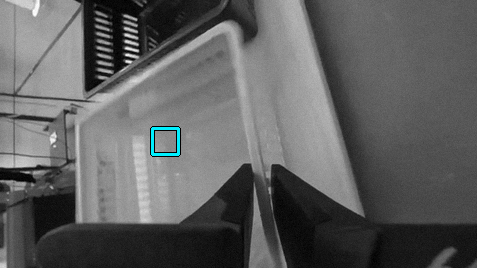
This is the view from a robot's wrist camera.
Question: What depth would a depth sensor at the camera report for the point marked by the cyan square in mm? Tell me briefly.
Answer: I'd estimate 209 mm.

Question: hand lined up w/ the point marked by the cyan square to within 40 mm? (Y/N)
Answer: N.

